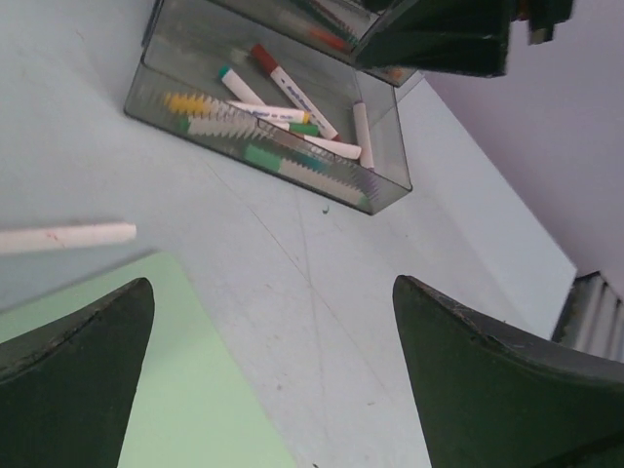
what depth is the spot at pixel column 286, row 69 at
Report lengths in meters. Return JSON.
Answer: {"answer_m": 0.422}
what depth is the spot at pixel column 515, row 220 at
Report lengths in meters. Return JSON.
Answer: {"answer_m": 0.579}
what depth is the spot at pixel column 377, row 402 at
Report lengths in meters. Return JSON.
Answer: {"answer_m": 0.306}
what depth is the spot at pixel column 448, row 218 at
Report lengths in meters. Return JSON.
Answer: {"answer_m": 0.486}
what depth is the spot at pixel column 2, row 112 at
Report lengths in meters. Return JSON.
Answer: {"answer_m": 0.241}
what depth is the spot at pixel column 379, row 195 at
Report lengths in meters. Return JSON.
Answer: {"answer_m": 0.380}
